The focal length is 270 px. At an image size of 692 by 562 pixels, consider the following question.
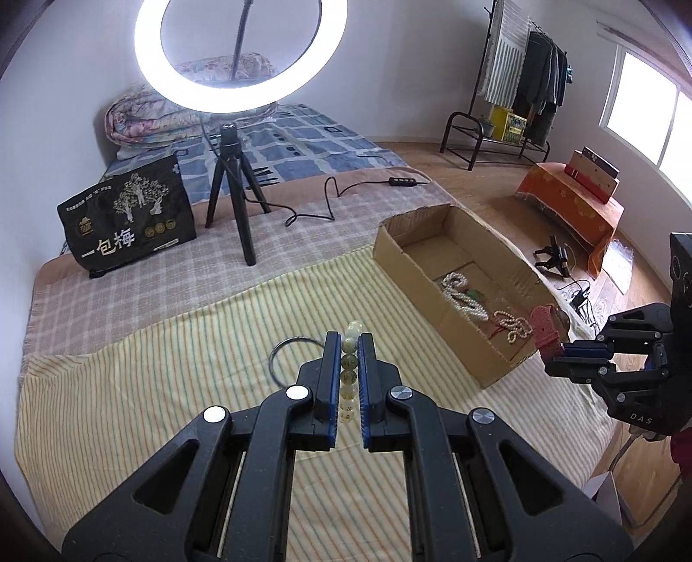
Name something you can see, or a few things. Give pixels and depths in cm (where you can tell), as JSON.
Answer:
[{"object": "pale bead bracelet", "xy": [348, 376]}, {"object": "watch strap", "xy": [546, 329], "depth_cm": 15.4}]

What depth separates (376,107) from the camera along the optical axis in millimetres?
1575

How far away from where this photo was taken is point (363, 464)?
0.663 feet

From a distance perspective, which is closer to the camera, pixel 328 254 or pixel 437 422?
pixel 437 422

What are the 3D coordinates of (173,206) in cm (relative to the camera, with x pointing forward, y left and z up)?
(33.8, 26.8, 10.3)

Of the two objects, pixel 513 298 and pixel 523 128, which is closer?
pixel 513 298

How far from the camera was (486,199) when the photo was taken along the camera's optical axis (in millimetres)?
1360

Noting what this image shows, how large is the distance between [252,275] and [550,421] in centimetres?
45.2

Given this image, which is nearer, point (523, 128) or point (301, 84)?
point (301, 84)

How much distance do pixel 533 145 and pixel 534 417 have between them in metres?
2.620

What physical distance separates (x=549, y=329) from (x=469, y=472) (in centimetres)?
15.2

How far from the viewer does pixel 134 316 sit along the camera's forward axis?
27.1 centimetres

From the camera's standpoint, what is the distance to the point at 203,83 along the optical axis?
0.723 ft

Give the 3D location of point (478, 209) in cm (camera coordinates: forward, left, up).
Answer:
(124.8, -68.6, 33.3)

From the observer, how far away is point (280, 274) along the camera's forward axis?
35.4 cm

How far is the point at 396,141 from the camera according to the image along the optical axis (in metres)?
1.849

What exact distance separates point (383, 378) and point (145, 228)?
41.8cm

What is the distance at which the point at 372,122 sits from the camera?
1657mm
